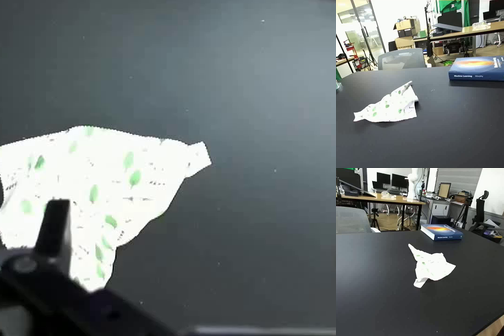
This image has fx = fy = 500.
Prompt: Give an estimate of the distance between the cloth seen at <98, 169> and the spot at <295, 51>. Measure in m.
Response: 0.234 m.

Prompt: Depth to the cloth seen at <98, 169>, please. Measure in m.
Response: 0.519 m.

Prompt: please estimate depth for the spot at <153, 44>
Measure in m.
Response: 0.524 m.

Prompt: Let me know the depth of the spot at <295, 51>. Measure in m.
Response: 0.526 m.

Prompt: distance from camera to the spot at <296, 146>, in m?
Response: 0.531 m.

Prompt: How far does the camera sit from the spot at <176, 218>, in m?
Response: 0.533 m.

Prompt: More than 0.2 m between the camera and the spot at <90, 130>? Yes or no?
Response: Yes.

